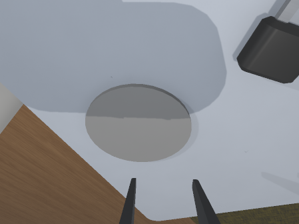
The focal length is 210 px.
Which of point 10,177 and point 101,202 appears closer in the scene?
point 10,177

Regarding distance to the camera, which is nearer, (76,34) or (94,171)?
(76,34)

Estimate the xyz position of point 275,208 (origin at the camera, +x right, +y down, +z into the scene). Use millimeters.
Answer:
(164, 127, 275)

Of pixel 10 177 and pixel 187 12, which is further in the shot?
pixel 10 177

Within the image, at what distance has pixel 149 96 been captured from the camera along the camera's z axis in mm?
156

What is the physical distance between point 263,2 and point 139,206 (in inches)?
10.48

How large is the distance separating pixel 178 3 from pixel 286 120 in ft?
0.421

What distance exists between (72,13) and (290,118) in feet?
0.582

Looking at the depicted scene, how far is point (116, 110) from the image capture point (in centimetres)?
16.5

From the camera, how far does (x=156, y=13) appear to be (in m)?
0.121

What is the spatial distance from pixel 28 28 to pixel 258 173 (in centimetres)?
24.3

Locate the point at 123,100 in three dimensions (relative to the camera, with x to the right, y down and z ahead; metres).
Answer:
(-0.020, -0.009, 0.159)

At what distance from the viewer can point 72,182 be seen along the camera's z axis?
1497 millimetres

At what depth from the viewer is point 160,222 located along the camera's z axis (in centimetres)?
191.3

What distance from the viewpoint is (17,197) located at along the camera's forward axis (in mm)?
1702

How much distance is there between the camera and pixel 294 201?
0.258m

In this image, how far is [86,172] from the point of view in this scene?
140.1cm

